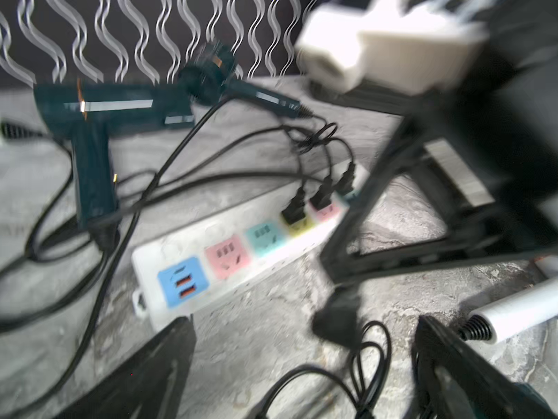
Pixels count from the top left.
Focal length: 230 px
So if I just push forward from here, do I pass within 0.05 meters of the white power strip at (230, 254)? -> no
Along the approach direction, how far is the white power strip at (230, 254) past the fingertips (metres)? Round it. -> About 0.12 meters along the axis.
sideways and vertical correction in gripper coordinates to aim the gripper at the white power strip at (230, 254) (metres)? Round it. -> Move 0.08 meters left and 0.06 meters down.
